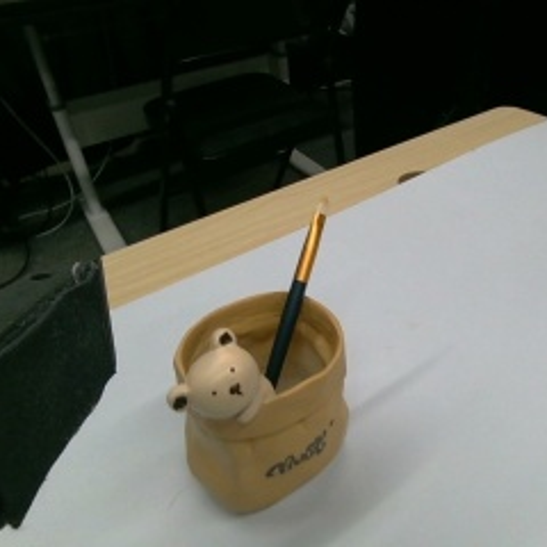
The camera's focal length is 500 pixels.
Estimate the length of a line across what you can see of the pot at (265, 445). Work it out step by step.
Physical span ≈ 9.7 cm
Opposite edges: (234, 301), (295, 490)
Apparent span = sqrt((295 - 234)^2 + (490 - 301)^2) = 199 px
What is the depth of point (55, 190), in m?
1.854
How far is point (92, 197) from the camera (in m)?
1.606
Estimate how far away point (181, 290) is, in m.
0.374
